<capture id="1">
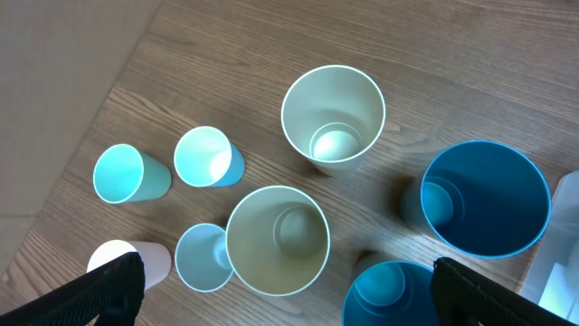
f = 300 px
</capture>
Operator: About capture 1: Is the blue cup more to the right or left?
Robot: right
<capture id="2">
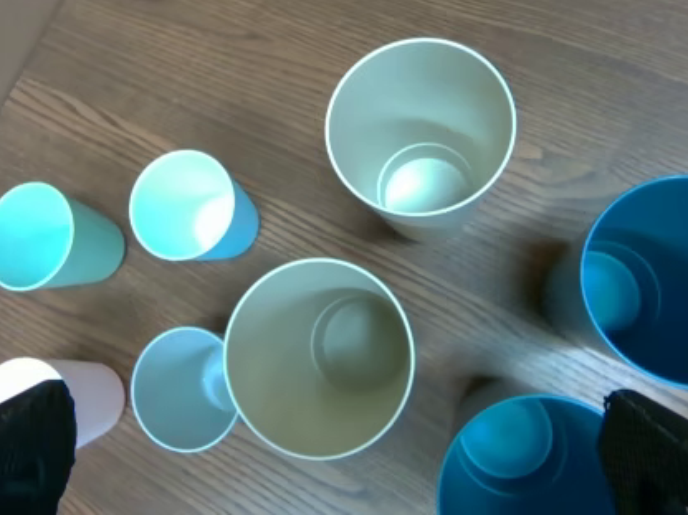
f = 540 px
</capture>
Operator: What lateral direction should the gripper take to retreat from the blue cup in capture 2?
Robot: left
